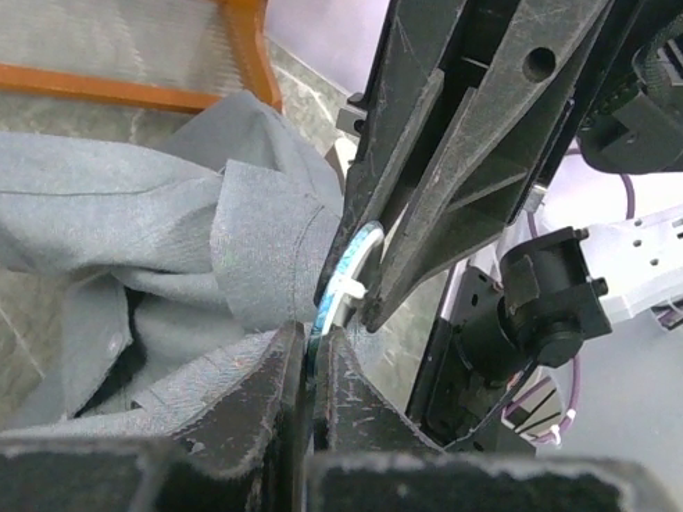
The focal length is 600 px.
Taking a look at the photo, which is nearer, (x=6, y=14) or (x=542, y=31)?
(x=542, y=31)

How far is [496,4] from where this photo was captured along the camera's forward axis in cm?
16.7

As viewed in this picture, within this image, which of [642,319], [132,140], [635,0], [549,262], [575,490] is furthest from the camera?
[642,319]

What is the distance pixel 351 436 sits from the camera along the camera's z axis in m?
0.080

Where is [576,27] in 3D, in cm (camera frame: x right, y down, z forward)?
(5.9, -5.7, 14.9)

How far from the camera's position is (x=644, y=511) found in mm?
32

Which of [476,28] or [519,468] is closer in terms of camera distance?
[519,468]

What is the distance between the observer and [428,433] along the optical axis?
1.553ft

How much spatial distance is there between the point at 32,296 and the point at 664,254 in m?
0.425

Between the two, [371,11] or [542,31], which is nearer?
[542,31]

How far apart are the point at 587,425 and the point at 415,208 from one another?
511 millimetres

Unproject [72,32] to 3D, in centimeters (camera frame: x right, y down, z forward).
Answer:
(-23.5, -19.6, 52.5)

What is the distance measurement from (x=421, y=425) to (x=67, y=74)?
1.343 feet

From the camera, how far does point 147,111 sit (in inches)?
20.49

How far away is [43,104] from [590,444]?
1.858 feet

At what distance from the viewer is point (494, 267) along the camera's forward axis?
0.630m

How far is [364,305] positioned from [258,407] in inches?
2.51

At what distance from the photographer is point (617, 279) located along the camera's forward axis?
0.428m

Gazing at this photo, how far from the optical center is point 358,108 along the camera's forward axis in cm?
22.6

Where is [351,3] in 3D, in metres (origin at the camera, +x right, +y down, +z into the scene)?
(0.012, -0.281, 0.668)

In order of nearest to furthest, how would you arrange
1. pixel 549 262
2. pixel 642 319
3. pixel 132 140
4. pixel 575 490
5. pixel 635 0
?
1. pixel 575 490
2. pixel 635 0
3. pixel 549 262
4. pixel 132 140
5. pixel 642 319

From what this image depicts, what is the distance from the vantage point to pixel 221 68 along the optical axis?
0.599 m
